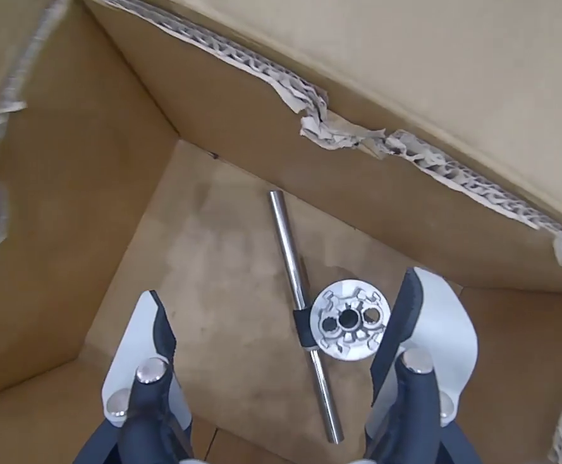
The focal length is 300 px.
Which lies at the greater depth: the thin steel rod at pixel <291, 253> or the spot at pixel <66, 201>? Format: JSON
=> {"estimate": "thin steel rod at pixel <291, 253>"}
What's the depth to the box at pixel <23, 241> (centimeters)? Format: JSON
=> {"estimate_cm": 16.9}
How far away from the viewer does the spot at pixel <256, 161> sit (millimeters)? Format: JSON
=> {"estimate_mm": 247}
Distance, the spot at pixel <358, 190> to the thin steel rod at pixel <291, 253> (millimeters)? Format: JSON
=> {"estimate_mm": 96}
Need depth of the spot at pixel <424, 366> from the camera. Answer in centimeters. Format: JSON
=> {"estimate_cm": 7.3}
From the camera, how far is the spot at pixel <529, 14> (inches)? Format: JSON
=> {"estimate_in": 4.5}
